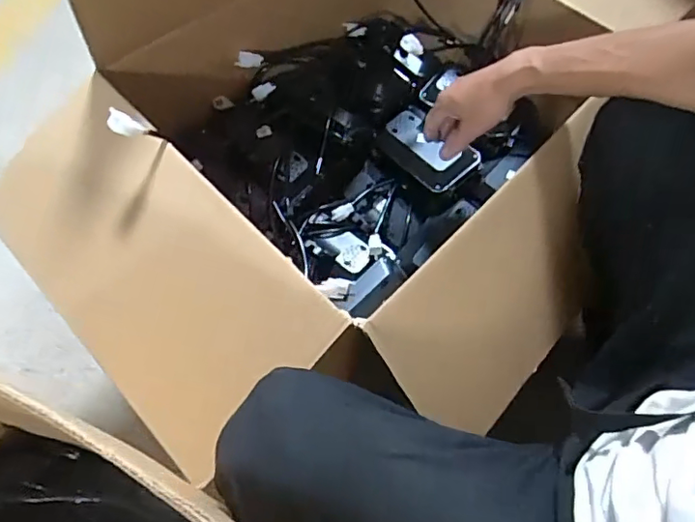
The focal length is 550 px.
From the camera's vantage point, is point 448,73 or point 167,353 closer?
point 167,353

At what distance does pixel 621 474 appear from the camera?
45.3 centimetres

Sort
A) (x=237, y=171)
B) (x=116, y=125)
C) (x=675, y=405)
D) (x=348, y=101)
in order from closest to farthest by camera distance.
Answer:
(x=675, y=405) < (x=116, y=125) < (x=237, y=171) < (x=348, y=101)

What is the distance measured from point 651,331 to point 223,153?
1.852ft

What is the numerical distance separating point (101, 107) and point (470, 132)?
1.351 ft

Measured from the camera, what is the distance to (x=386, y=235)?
2.762 feet

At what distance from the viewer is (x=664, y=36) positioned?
0.449 meters

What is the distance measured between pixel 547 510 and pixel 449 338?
0.591 ft

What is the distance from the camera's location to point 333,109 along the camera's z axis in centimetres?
82.9

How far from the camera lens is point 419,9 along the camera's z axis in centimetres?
89.9

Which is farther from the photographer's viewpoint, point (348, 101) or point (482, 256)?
point (348, 101)

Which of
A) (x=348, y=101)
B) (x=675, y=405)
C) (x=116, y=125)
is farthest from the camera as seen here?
(x=348, y=101)

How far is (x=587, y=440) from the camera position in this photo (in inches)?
19.52

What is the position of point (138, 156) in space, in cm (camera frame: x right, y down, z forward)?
(-21.6, -10.9, 57.5)

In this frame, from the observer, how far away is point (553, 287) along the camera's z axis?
0.618 m

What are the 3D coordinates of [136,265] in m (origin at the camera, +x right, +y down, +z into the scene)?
(-0.209, 0.004, 0.554)

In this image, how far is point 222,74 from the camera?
2.536ft

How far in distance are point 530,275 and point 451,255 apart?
118 mm

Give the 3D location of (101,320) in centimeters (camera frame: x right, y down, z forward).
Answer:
(-24.2, 5.8, 54.9)

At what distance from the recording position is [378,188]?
0.852m

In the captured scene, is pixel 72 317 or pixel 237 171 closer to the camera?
pixel 72 317

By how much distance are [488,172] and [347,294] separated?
28.7 centimetres

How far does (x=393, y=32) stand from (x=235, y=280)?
550 millimetres
